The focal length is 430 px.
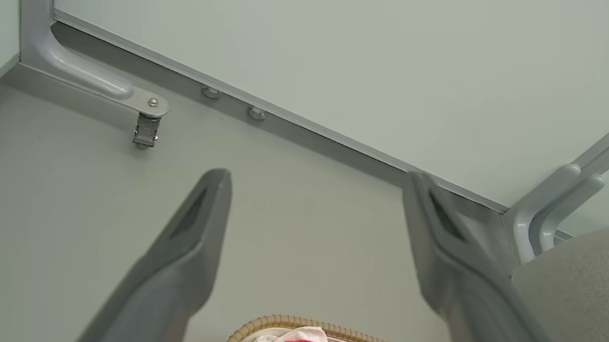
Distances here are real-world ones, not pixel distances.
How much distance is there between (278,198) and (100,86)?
0.322m

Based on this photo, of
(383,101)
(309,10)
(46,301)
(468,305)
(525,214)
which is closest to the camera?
(468,305)

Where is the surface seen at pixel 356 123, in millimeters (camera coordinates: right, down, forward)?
(94, -86, 764)

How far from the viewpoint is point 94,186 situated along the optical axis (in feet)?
1.933

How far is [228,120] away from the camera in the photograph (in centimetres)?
79.4

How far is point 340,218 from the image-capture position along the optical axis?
0.759 metres

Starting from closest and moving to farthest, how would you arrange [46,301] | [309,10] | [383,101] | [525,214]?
1. [46,301]
2. [309,10]
3. [383,101]
4. [525,214]

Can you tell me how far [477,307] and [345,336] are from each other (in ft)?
1.317

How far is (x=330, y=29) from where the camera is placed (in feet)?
2.121

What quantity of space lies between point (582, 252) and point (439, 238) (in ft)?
2.048

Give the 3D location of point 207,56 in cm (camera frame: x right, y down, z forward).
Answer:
(-15.7, -18.8, 69.5)

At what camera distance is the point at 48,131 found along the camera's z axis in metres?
0.611

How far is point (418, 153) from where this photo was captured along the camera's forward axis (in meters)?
0.803

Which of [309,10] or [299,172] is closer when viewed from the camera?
[309,10]

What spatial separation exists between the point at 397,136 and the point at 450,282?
2.363ft

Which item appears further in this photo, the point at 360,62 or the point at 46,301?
the point at 360,62

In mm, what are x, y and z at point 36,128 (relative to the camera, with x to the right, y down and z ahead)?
(-383, -61, 606)

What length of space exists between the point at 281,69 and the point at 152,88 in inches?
9.47

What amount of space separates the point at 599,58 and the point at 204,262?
0.757 m

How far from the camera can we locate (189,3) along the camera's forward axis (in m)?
0.633

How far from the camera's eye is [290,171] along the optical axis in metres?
0.781

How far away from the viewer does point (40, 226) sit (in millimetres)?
522
